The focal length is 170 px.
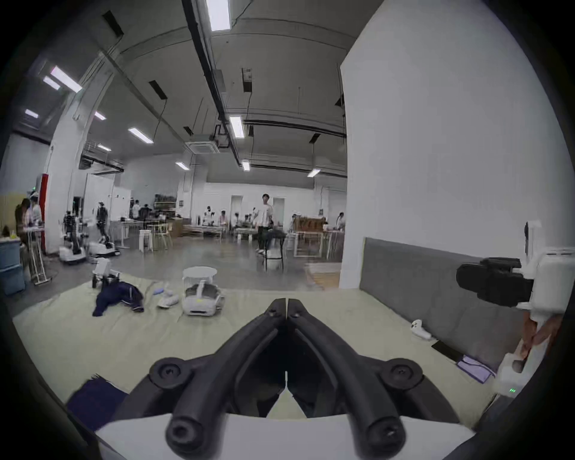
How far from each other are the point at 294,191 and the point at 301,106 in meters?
3.659

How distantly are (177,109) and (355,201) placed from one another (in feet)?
23.752

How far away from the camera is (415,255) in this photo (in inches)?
26.52

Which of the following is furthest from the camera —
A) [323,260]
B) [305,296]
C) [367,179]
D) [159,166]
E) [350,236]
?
[159,166]

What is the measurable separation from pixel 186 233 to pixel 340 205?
273.81 inches

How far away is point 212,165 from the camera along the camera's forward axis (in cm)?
699.8

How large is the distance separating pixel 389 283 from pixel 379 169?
778mm

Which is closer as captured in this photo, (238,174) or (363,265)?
(363,265)

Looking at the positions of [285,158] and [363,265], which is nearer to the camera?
[363,265]

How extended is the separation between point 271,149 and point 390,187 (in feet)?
25.872

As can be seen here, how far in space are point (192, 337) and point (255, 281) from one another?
212.5cm

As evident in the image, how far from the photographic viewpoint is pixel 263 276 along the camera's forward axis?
9.301ft

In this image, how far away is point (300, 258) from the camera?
4.305m

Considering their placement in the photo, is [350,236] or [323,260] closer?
[350,236]

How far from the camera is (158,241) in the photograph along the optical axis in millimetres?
3843

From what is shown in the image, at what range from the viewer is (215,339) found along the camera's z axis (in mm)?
508

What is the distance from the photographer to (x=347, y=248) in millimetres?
1529

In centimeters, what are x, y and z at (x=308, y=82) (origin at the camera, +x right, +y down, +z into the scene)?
(66.0, -461.3, 396.0)

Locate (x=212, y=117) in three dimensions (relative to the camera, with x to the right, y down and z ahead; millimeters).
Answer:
(-3015, -4556, 5453)

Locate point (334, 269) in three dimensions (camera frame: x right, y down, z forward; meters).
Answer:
(0.973, 0.792, 3.389)

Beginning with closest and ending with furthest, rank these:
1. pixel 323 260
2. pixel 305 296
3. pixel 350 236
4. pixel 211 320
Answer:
pixel 211 320, pixel 305 296, pixel 350 236, pixel 323 260

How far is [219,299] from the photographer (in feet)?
2.532

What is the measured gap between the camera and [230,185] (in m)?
7.059
